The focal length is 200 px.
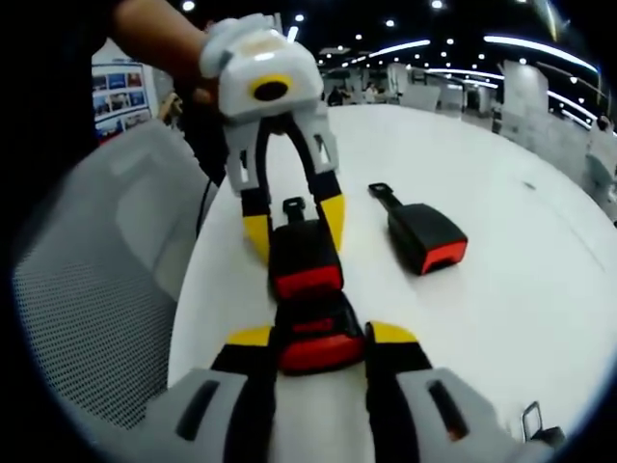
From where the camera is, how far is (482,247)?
0.156 meters

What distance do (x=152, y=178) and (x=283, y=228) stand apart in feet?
0.706

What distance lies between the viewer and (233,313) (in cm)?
14.4

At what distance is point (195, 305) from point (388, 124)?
2.487 feet

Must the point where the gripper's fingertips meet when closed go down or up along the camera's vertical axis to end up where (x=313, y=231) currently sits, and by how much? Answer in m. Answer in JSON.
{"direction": "up", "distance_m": 0.065}

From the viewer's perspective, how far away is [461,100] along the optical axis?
3.209m

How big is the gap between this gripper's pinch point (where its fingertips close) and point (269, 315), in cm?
4.1

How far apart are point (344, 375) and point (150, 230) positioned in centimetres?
25.0

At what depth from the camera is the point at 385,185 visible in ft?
0.833

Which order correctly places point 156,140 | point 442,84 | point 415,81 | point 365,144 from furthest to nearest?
1. point 415,81
2. point 442,84
3. point 365,144
4. point 156,140

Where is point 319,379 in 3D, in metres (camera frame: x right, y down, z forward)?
(0.002, 0.086, 0.100)

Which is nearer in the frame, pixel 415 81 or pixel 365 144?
pixel 365 144

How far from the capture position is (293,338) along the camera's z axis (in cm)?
10.1

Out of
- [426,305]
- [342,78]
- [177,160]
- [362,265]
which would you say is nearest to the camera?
[426,305]

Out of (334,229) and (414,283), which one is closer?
(414,283)

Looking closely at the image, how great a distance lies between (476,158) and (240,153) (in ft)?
1.635

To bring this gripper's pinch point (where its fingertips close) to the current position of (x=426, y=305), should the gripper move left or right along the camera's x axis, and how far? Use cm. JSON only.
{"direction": "right", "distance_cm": 7.7}

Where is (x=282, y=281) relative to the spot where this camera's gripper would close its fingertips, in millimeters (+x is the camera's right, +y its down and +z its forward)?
(-25, -33, 1)

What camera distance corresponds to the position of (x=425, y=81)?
352.3cm

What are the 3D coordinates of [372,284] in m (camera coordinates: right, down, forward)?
(0.044, 0.037, 0.150)

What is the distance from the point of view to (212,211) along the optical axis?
0.277 m

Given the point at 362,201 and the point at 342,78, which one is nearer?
the point at 362,201

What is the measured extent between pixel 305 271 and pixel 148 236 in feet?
0.653

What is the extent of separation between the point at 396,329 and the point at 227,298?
0.133m

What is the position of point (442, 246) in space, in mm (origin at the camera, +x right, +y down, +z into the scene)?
(93, 7, 130)

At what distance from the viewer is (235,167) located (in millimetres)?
154

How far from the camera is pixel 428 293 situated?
0.439 feet
